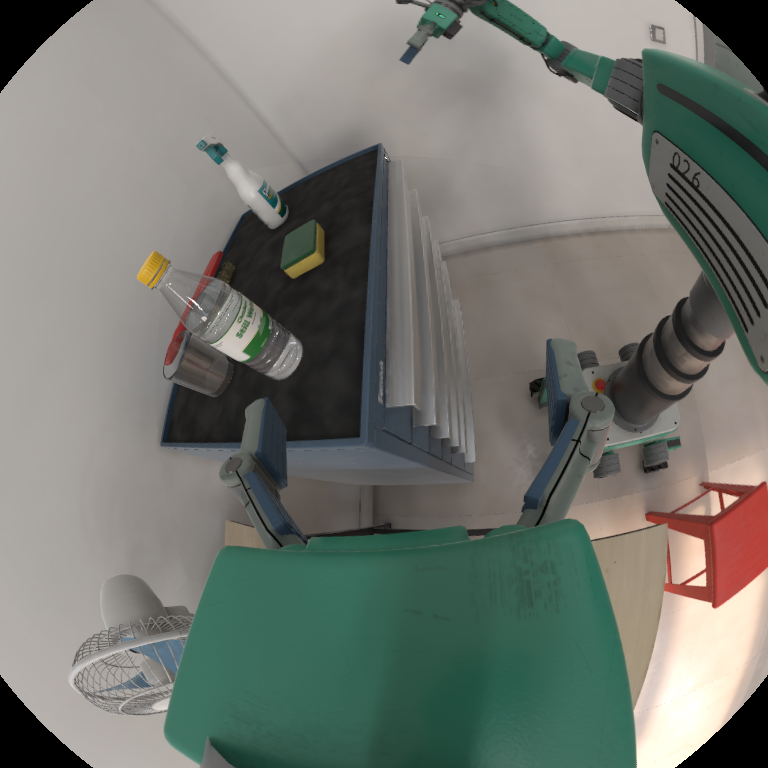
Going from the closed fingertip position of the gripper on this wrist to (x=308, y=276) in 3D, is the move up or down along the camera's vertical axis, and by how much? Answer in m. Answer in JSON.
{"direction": "up", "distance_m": 0.168}

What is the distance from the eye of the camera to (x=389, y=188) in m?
0.48

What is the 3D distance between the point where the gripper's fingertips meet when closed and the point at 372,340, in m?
0.19

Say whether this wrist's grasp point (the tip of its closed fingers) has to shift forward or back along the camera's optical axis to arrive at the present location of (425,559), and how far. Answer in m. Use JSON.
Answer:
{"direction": "back", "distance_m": 0.088}

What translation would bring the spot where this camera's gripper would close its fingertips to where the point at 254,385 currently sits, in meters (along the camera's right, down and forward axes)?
(-0.189, 0.000, 0.250)

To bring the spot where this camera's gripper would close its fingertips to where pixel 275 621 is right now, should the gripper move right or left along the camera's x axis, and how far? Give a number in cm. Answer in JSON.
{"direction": "left", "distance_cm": 2.6}

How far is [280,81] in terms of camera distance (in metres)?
0.62

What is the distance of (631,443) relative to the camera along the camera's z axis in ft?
1.97

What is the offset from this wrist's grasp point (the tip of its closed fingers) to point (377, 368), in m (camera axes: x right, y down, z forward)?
(-0.016, -0.019, 0.185)

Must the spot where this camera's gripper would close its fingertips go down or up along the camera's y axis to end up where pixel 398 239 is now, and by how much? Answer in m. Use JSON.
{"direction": "up", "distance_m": 0.226}

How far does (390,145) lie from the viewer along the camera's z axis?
37.48 inches

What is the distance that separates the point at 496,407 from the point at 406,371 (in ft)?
3.14

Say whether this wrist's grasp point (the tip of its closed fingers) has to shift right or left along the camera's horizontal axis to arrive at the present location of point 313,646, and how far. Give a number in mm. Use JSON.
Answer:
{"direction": "left", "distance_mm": 19}

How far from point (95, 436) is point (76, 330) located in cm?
19.4

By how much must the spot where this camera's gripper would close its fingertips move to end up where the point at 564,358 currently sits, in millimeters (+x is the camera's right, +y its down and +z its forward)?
(57, -12, -34)

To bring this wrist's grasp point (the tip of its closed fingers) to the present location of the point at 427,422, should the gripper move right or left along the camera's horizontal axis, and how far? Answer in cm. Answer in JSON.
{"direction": "right", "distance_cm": 5.0}

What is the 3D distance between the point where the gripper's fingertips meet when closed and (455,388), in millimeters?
482

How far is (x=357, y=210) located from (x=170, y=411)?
0.52m

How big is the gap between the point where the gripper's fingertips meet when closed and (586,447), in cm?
7.8

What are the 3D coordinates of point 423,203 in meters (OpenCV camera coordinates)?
(0.197, -0.899, 1.247)
